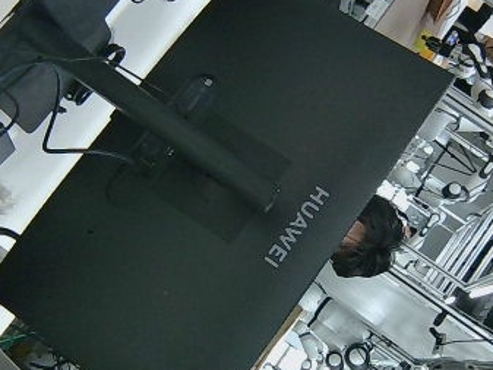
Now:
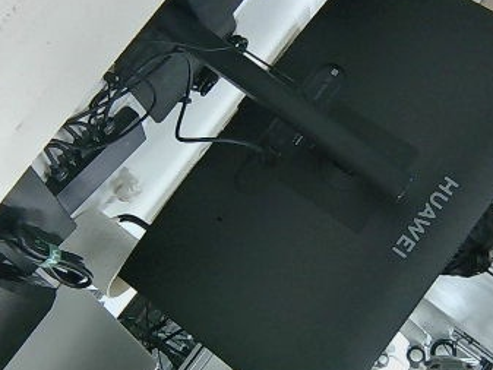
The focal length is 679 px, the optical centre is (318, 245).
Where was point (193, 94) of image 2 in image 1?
[67, 103]
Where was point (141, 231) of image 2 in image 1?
[11, 245]
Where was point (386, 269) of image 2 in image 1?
[259, 280]
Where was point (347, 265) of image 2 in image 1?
[220, 276]
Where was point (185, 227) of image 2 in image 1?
[54, 240]
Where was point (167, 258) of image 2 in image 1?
[36, 272]
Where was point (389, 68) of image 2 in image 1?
[263, 79]
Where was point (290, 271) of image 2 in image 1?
[162, 283]
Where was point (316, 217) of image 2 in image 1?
[189, 228]
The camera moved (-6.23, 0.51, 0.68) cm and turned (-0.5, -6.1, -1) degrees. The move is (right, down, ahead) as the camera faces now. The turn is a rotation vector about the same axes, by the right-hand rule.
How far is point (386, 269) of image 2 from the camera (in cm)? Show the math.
Match in image 1: (259, 280)
Lens distortion: small
With the camera's turn undone = (259, 280) rotated by (0.5, 6.1, 1) degrees = (331, 274)
Shift in x = 331 - 386 = -55 px
Pixels from centre = 331 - 318 = 13 px
Depth = (focal length · move right - pixels from centre · move ahead) / shift = (679 · (-6.23) - 13 · 0.68) / (-55) = (-4230.17 - 8.84) / (-55) = -4239.01 / (-55) = 77.1 cm
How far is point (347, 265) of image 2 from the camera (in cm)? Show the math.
Match in image 1: (220, 276)
Lens distortion: small
With the camera's turn undone = (220, 276) rotated by (0.5, 6.1, 1) degrees = (293, 269)
Shift in x = 293 - 347 = -54 px
Pixels from centre = 293 - 318 = -25 px
Depth = (focal length · move right - pixels from centre · move ahead) / shift = (679 · (-6.23) - (-25) · 0.68) / (-54) = (-4230.17 - (-17)) / (-54) = -4213.17 / (-54) = 78.0 cm
